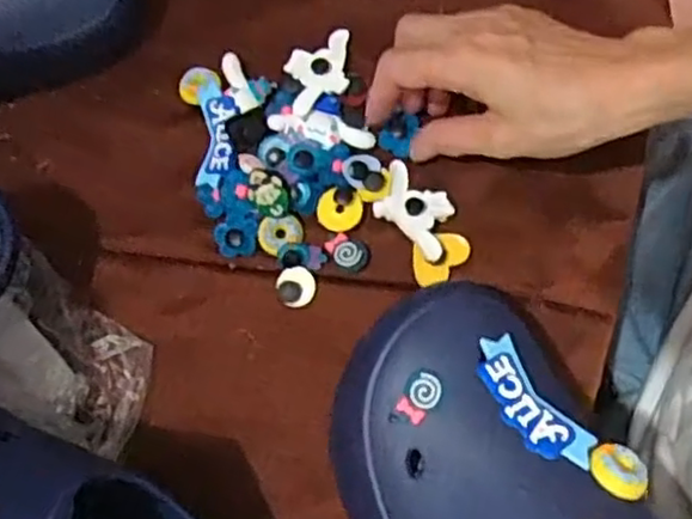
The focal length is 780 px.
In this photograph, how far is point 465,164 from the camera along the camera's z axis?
0.428 metres

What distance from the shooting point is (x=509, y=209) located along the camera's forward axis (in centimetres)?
42.6

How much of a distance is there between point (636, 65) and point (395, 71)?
0.370 feet

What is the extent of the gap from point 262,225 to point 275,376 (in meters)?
0.082

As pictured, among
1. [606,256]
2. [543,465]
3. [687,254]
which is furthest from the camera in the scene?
[687,254]

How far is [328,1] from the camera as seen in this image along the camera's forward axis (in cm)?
47.0

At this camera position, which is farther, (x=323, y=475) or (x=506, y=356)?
(x=323, y=475)

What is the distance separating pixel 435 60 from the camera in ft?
1.217

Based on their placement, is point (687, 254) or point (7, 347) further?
point (687, 254)

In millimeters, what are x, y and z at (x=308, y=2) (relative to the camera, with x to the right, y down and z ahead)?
(-22, -154, 471)

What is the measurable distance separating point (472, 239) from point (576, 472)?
146 mm

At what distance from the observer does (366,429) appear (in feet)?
1.152

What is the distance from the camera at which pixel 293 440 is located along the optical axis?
40.4cm

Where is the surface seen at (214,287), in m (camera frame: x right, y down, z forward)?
(-0.073, 0.016, 0.434)

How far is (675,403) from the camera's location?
440mm

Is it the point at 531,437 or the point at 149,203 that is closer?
the point at 531,437

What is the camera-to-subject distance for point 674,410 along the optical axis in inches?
17.24

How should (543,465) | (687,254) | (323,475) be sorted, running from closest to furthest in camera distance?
(543,465) < (323,475) < (687,254)

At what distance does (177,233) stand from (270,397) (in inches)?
4.27

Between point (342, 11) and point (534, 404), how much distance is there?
265mm

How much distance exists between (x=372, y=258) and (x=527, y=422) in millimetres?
137

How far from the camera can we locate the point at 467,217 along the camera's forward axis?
423mm

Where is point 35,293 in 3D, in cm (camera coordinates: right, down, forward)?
(-17.3, 1.9, 43.9)
